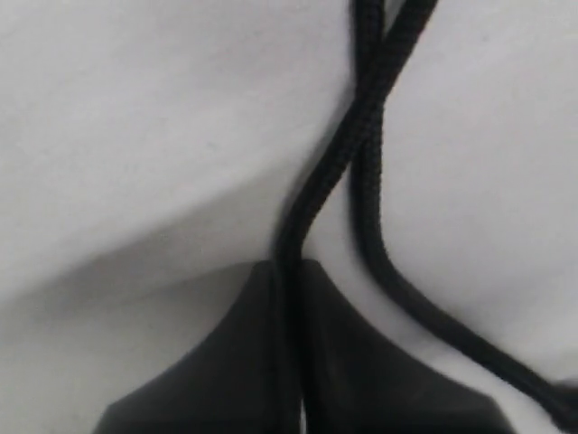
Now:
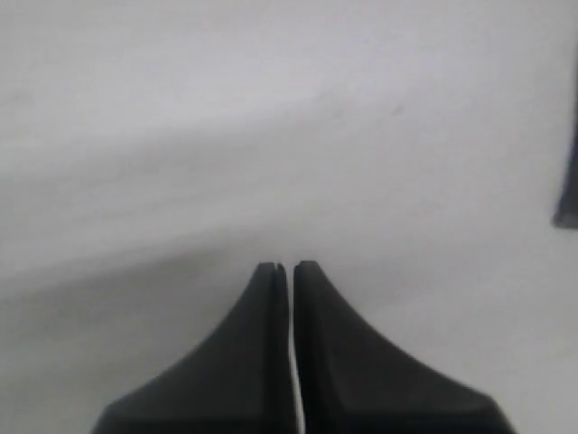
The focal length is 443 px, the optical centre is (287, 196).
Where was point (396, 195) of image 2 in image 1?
out of view
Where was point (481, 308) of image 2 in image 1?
out of view
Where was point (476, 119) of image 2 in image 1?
hidden
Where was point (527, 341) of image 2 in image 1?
out of view
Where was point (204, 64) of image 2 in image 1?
out of view
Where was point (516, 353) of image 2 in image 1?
out of view
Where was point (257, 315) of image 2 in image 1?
on the gripper
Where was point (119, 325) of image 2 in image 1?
out of view
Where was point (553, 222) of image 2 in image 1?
out of view
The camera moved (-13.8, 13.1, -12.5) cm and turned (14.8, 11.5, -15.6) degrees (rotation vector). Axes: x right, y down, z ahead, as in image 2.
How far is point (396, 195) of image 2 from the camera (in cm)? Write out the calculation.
In image 1: out of view, so can't triangulate
Estimated depth: about 23.7 cm
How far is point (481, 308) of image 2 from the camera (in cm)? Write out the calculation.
In image 1: out of view, so can't triangulate
Estimated depth: about 25.6 cm
